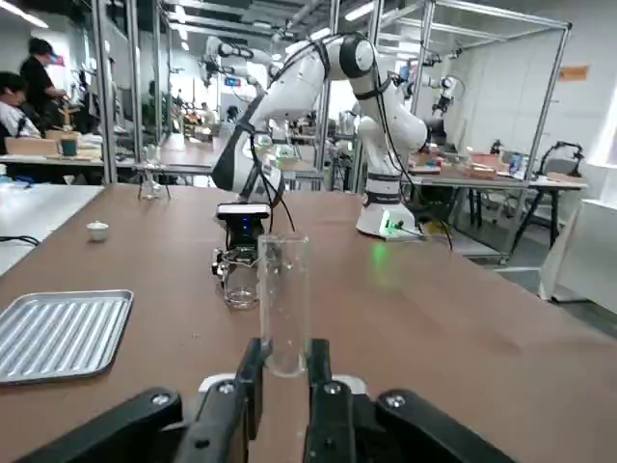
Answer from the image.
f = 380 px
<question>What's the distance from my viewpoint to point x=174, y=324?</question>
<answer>26in or so.</answer>
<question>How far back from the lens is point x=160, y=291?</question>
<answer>30in, roughly.</answer>
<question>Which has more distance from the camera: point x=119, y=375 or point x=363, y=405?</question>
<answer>That's point x=119, y=375.</answer>
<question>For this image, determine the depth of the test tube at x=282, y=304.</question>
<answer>Maybe 5in.</answer>
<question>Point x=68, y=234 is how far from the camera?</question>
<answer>Its depth is about 41in.</answer>
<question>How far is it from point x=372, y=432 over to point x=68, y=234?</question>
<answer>It's about 46in.</answer>
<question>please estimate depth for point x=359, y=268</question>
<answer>Its depth is about 39in.</answer>
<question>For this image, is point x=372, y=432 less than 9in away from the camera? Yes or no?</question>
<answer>yes</answer>
